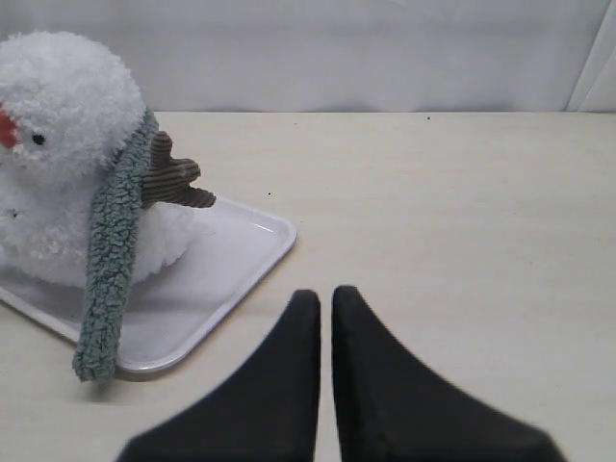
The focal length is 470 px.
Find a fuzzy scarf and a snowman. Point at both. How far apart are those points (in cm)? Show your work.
Fuzzy scarf: pixel (116, 204), depth ≈ 30.5 cm
Snowman: pixel (80, 129), depth ≈ 29.4 cm
Difference in the image plane ≈ 4.9 cm
Depth difference = 30.5 - 29.4 = 1.1 cm
Total distance = √(difference in the image plane² + depth difference²) = √(4.9² + 1.1²) = 5.0 cm
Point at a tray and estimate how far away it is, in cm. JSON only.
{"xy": [176, 307], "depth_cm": 37.2}
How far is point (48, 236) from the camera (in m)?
0.323
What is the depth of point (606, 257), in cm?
42.4
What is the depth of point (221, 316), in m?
0.359
